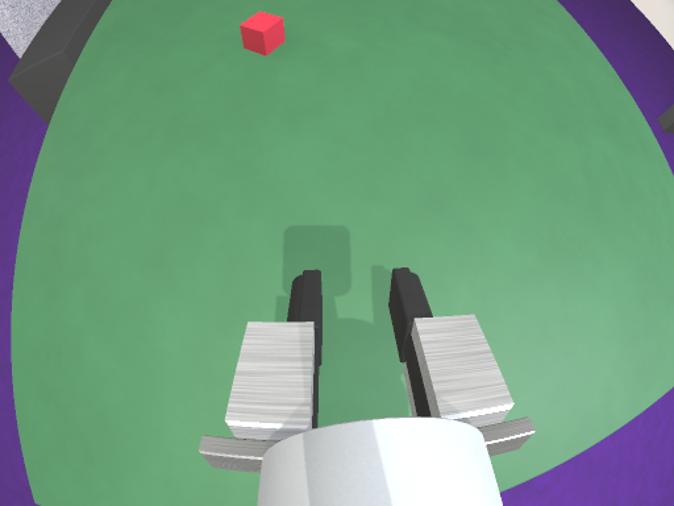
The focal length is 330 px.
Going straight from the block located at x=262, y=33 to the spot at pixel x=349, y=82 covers 8.7 cm.
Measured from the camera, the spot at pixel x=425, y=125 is 23.6 cm away.
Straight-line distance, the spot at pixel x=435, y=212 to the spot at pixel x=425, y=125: 7.5 cm.
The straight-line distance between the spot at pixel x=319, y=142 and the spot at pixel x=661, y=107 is 264.7 cm.
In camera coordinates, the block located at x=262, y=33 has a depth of 22.8 cm.
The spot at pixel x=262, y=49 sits 24.6 cm from the camera.
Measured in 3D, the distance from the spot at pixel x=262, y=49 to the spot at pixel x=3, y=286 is 129.1 cm.
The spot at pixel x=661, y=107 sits 128.7 cm from the camera.
